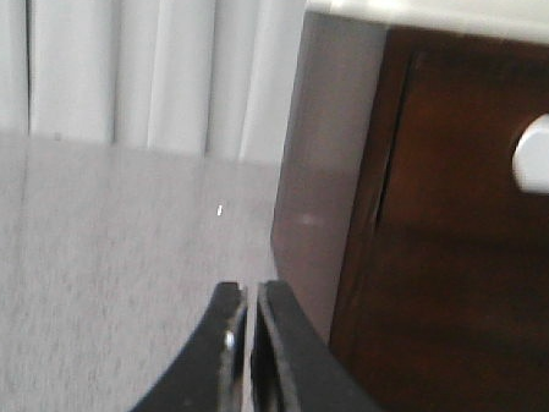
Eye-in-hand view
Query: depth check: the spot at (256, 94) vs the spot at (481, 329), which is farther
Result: Probably the spot at (256, 94).
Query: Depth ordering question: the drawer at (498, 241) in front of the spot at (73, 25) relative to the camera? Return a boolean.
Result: True
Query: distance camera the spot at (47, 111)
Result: The camera is 29.7 inches from the spot at (47, 111).
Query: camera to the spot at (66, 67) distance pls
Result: Somewhere near 28.9 inches.
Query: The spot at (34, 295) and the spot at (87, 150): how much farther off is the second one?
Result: Close to 12.9 inches.
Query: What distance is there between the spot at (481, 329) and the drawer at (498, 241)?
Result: ~1.9 inches
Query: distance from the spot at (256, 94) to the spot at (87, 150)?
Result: Estimated: 8.9 inches.
